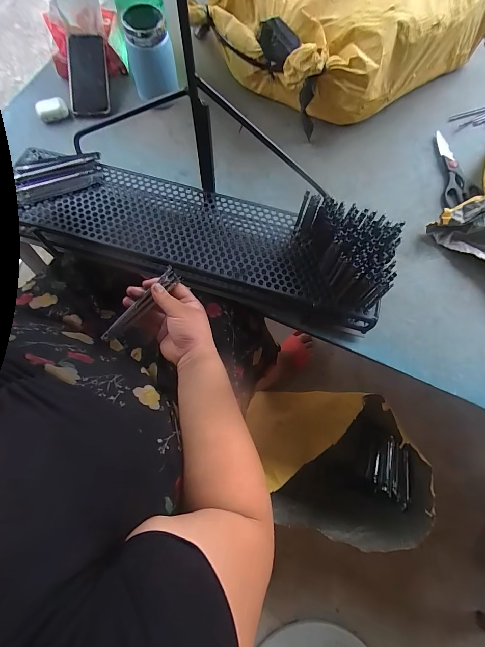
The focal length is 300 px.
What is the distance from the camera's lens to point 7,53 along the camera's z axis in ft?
3.967

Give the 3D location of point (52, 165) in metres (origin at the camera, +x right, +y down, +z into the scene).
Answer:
(-0.304, -0.253, 0.476)

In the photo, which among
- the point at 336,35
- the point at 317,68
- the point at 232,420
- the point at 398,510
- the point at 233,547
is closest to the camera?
the point at 233,547

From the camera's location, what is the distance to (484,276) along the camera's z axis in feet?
1.730

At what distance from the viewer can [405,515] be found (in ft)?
2.179

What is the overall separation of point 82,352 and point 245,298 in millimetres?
243

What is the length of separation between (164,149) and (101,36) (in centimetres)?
23.6

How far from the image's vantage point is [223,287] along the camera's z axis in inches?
18.18

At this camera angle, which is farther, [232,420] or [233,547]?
[232,420]

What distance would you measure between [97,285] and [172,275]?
19.5cm

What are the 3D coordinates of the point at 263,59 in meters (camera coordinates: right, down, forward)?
(0.039, -0.498, 0.563)

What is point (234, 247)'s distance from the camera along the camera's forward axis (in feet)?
1.458

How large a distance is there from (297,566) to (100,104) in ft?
3.854

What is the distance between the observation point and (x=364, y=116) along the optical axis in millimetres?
604

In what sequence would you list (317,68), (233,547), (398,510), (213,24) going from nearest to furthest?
(233,547) < (317,68) < (213,24) < (398,510)

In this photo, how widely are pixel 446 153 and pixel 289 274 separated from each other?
1.563ft

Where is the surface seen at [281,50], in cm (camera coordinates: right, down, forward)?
(7.0, -48.4, 52.8)

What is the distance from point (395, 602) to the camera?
0.767 metres

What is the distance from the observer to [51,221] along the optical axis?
0.446 metres

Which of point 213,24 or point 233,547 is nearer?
point 233,547

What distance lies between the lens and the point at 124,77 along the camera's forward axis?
2.035ft

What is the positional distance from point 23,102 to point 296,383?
89.1 centimetres

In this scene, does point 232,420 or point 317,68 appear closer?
point 232,420
